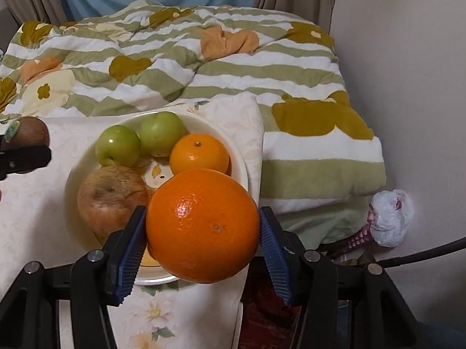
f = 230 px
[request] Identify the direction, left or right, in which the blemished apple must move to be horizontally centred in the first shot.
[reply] right
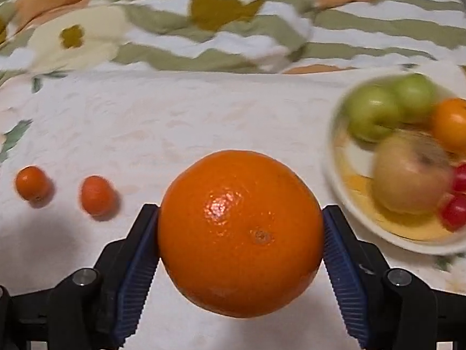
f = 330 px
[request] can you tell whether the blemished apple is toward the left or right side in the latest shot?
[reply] right
